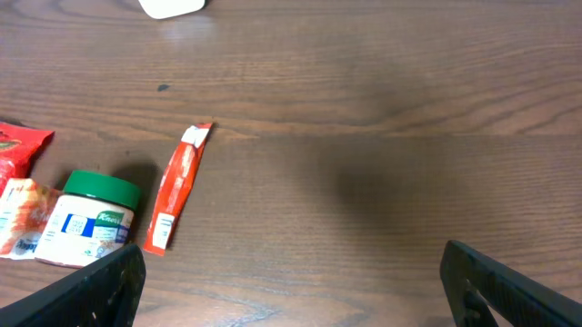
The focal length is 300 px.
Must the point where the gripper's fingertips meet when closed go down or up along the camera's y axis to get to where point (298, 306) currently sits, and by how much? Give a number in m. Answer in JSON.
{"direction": "down", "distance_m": 0.100}

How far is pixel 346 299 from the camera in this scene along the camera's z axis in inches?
10.74

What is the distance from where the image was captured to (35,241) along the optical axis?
301 millimetres

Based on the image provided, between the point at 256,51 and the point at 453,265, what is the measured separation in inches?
14.42

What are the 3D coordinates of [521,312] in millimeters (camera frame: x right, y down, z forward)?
(50, 33, 63)

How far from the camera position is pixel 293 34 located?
40.0 centimetres

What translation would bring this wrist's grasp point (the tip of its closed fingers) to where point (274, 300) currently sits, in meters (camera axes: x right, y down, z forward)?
(-0.013, 0.096, 0.183)

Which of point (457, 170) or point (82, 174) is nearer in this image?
point (82, 174)

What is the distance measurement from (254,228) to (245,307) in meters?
0.07

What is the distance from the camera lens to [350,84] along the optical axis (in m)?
0.36

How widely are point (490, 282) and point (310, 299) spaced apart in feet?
0.75

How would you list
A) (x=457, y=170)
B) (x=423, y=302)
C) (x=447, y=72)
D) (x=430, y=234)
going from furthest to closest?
(x=447, y=72), (x=457, y=170), (x=430, y=234), (x=423, y=302)

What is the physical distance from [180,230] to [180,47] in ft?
0.83

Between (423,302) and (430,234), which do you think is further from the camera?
(430,234)

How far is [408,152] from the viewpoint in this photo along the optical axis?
32.2 cm

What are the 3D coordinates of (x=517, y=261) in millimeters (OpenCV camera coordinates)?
(214, 92, 272)

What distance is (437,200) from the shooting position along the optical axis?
299mm

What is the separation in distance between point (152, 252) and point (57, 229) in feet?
0.27

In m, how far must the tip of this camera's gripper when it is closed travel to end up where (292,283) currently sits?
0.20

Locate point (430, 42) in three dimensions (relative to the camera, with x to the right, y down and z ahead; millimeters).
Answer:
(182, -154, 375)

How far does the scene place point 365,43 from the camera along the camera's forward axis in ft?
1.26

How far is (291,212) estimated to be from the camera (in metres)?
0.31

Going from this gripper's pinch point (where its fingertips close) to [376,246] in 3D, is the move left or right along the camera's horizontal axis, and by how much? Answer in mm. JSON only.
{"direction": "right", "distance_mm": 86}

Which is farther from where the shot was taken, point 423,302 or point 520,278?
point 423,302

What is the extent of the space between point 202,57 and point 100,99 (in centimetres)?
14.5

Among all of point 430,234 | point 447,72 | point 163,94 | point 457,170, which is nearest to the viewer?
point 430,234

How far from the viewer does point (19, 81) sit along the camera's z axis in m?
0.41
